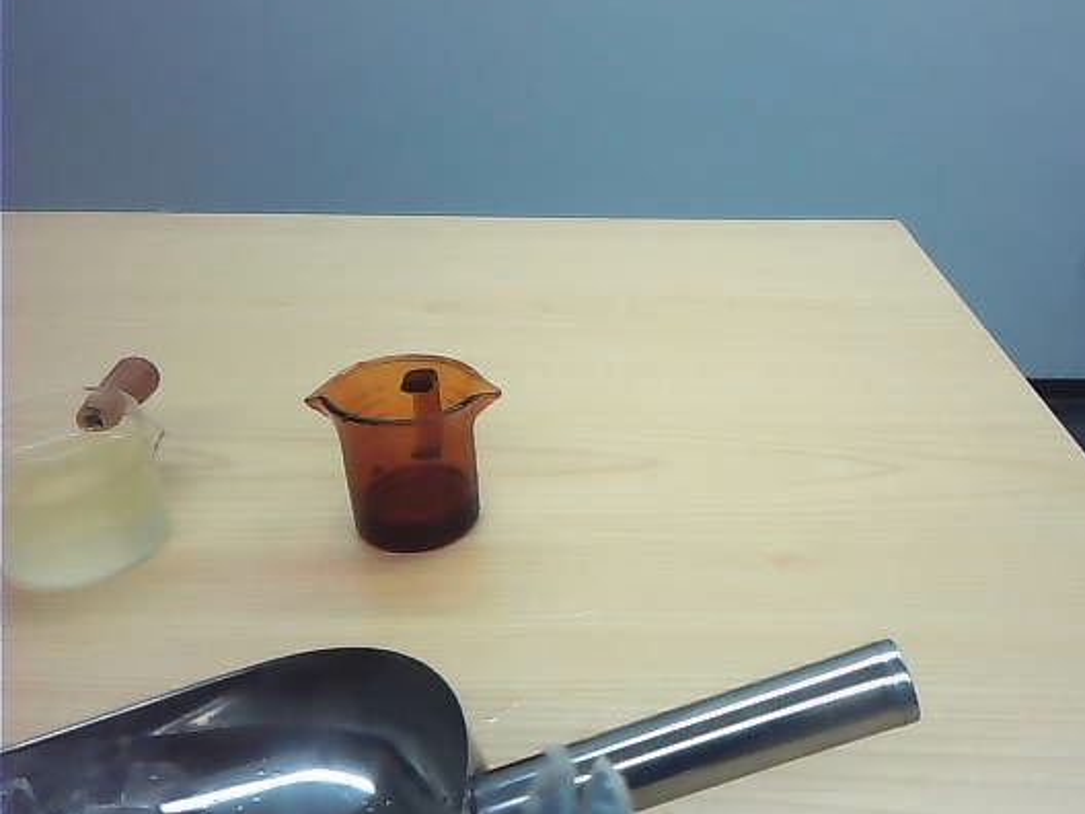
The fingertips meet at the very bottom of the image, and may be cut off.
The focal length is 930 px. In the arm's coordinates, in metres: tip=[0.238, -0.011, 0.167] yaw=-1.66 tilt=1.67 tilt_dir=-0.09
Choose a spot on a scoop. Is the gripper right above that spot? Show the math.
Scoop: at (340, 745)
Going straight down, the gripper lands: below the image
Gap right in the image ≈ -0.074 m
Gap up in the image ≈ 0.105 m
Image right, in the arm's axes = (cos(yaw), sin(yaw)) = (cos(-1.66), sin(-1.66)) = (-0.089, -0.996)
Image up, in the arm's axes = (-sin(yaw), cos(yaw)) = (0.996, -0.089)
Move = gap right × image right + gap up × image up = -0.074 × (-0.089, -0.996) + 0.105 × (0.996, -0.089) = (0.111, 0.064) m
Target = tip + move = (0.238, -0.011) + (0.111, 0.064) = (0.349, 0.053) m
Distance to move = √(0.111² + 0.064²) = 0.128 m
Lined up (within 0.02 m)? 0.128 ≥ 0.02, so no
